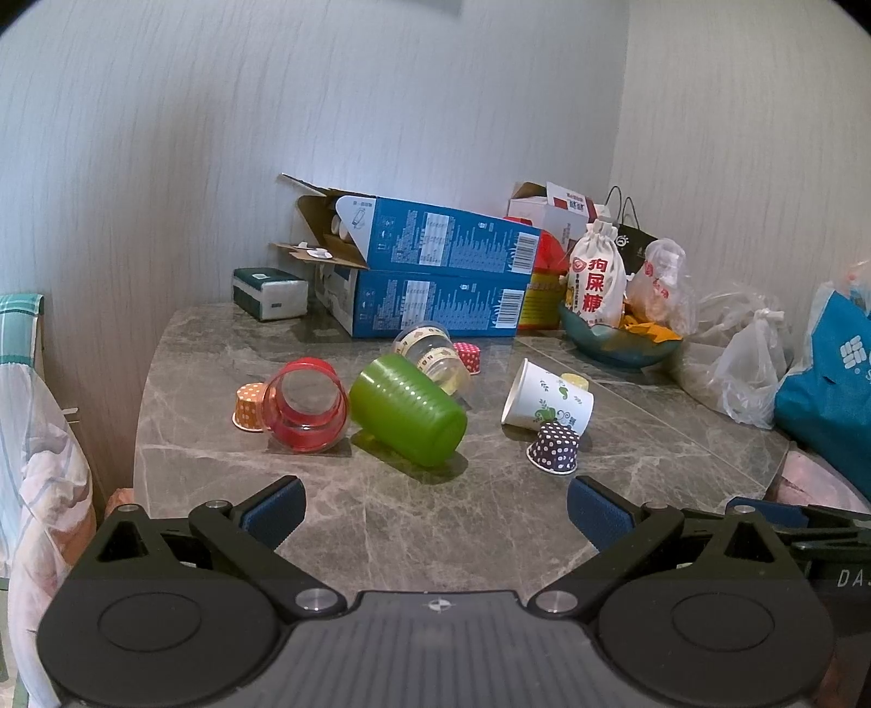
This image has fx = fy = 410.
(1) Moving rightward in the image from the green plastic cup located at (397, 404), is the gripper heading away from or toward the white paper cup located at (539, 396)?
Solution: Toward
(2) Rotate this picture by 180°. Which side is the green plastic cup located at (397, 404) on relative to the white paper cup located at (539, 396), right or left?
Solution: Right
